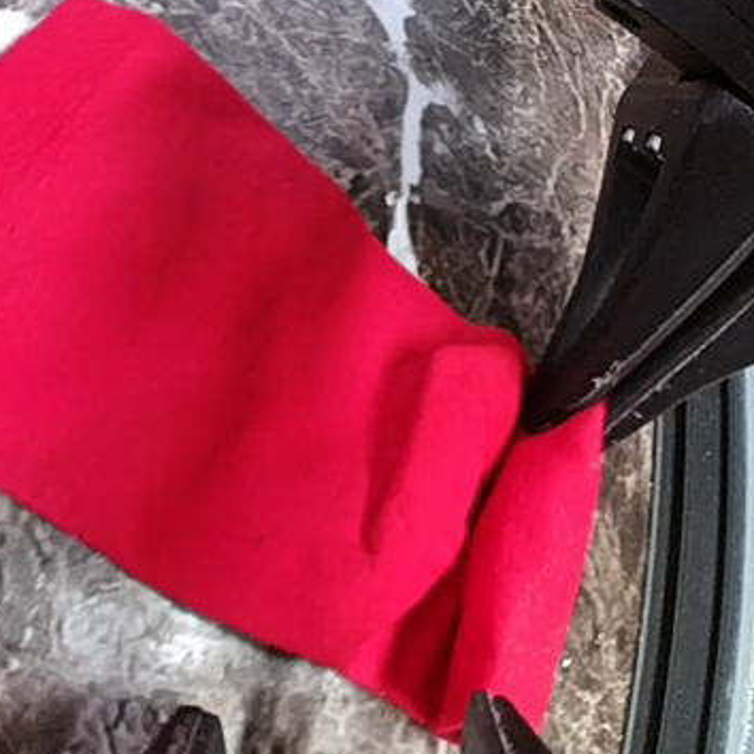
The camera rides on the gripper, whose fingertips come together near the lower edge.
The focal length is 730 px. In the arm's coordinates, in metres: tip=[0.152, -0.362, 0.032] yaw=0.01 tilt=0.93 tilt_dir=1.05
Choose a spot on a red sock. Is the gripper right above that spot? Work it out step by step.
Red sock: at (96, 277)
Where the gripper would land: (264, 707)
Gap right in the image ≈ -0.033 m
Gap up in the image ≈ 0.065 m
Image right, in the arm's axes = (cos(yaw), sin(yaw)) = (cos(0.01), sin(0.01)) = (1.000, 0.010)
Image up, in the arm's axes = (-sin(yaw), cos(yaw)) = (-0.010, 1.000)
Move = gap right × image right + gap up × image up = -0.033 × (1.000, 0.010) + 0.065 × (-0.010, 1.000) = (-0.034, 0.065) m
Goal = tip + move = (0.152, -0.362) + (-0.034, 0.065) = (0.118, -0.297) m
Distance to move = √((-0.034)² + 0.065²) = 0.073 m
Lined up (within 0.02 m)? 0.073 ≥ 0.02, so no
